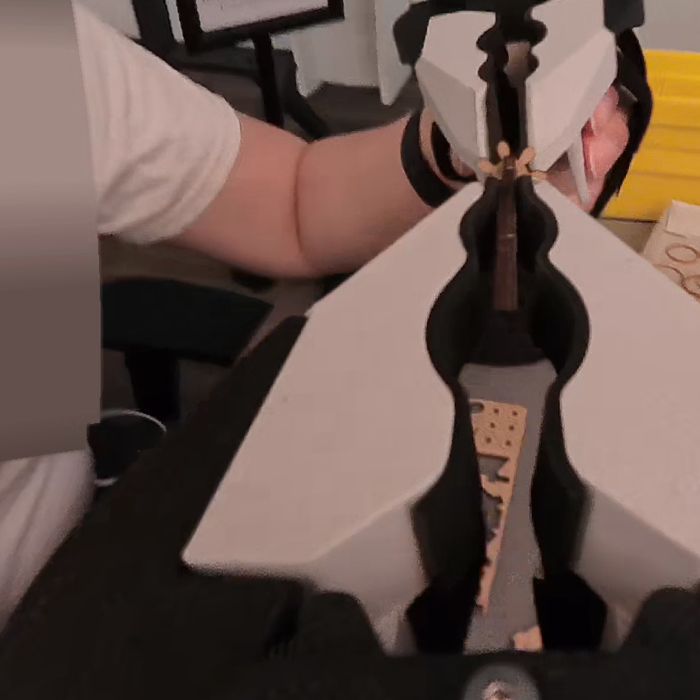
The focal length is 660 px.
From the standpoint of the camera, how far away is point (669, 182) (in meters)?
0.525

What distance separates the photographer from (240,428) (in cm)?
8.6

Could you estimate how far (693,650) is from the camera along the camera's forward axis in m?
0.056

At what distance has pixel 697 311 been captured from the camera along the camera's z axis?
0.087 meters

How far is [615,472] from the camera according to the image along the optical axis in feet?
0.232

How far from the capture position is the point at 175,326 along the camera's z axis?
2.272 feet

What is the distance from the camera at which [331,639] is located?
0.211ft
